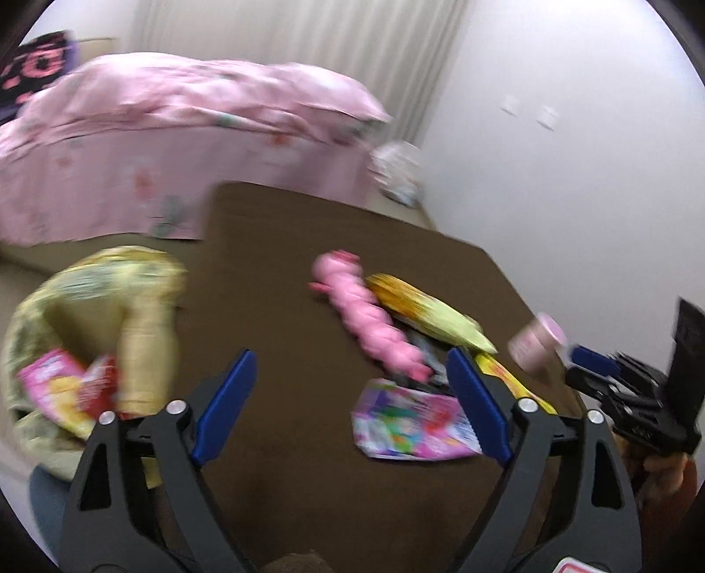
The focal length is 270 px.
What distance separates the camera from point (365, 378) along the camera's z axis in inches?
8.17

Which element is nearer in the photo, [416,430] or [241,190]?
[416,430]

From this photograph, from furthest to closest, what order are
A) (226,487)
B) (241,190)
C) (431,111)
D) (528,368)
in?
(431,111)
(241,190)
(528,368)
(226,487)

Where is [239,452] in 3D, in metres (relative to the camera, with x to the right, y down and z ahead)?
(-0.066, 0.104, 0.130)

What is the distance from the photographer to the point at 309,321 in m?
0.232

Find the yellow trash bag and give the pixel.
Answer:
(88, 309)

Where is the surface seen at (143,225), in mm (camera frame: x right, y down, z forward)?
(-482, -131, 488)

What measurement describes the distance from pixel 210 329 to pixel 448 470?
21.6 cm

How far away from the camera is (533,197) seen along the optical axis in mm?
856

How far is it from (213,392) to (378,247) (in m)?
0.322

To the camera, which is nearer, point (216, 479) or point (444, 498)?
point (216, 479)

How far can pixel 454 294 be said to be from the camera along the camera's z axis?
362mm

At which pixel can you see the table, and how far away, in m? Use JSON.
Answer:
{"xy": [282, 273], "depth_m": 0.262}

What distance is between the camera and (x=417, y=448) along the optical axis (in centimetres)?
16.7

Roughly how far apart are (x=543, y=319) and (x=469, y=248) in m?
0.278

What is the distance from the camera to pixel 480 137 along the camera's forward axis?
1.206m

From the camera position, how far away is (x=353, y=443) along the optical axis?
16.2 centimetres

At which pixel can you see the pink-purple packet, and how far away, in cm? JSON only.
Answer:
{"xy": [410, 423], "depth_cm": 18.0}

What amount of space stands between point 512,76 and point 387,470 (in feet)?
5.294

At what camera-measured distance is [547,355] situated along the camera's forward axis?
27.6 cm
